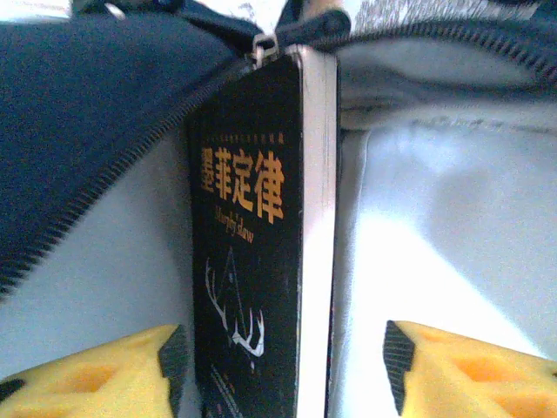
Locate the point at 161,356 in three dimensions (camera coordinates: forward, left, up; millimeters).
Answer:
(76, 27, -33)

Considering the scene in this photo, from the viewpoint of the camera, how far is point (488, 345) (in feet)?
0.238

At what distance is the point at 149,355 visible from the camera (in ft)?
0.235

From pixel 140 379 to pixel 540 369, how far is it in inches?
2.99

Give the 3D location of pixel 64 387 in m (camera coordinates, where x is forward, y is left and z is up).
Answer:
(0.065, 0.042, -0.034)

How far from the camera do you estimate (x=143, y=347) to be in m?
0.075

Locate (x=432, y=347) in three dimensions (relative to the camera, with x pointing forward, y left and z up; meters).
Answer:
(0.073, -0.033, -0.030)

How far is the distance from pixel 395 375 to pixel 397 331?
1.3cm

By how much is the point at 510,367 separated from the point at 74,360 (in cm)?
8.8

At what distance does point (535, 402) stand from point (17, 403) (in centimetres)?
8.8

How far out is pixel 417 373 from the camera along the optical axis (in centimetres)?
7.3

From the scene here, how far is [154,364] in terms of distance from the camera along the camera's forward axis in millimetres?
72

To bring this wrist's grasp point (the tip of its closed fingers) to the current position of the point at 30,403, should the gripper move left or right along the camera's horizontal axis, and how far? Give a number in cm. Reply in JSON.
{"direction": "left", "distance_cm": 4.4}

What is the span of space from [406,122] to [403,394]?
98 mm

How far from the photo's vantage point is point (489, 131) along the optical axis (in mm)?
110

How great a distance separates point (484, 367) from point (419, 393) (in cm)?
1.5

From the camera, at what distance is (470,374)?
2.82 inches

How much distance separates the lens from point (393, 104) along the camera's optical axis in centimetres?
13.5

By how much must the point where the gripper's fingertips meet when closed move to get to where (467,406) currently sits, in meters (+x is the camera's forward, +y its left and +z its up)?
(-0.038, -0.029, 0.003)

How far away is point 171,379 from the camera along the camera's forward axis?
0.271 feet

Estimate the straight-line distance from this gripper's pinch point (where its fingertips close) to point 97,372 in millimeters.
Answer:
46
